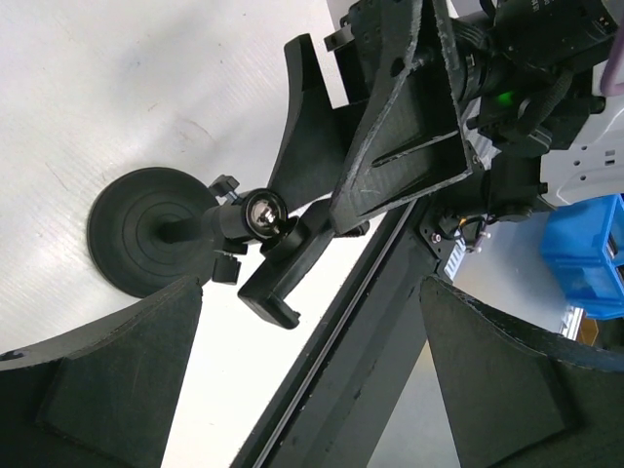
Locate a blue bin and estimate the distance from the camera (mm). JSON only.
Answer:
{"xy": [595, 253], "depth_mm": 670}

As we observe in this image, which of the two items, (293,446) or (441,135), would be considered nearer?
(441,135)

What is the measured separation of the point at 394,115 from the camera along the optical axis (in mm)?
182

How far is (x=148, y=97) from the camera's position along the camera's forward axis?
1.050 ft

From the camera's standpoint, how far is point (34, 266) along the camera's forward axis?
0.269m

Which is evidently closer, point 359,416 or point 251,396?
point 251,396

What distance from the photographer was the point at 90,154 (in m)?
0.292

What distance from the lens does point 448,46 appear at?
18.0cm

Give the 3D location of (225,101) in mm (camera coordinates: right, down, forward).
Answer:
(-85, -132, 363)

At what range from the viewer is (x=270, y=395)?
38.3cm

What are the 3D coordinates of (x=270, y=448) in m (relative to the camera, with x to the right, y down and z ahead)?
(-0.044, 0.208, 0.379)

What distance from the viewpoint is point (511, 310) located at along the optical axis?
681 mm

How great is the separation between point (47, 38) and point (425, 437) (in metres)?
0.597

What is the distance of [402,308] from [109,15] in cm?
43.4

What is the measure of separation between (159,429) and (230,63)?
34.4 centimetres

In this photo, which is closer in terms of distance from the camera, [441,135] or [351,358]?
[441,135]

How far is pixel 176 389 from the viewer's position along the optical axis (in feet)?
0.403

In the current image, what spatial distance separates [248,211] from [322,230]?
0.122 feet
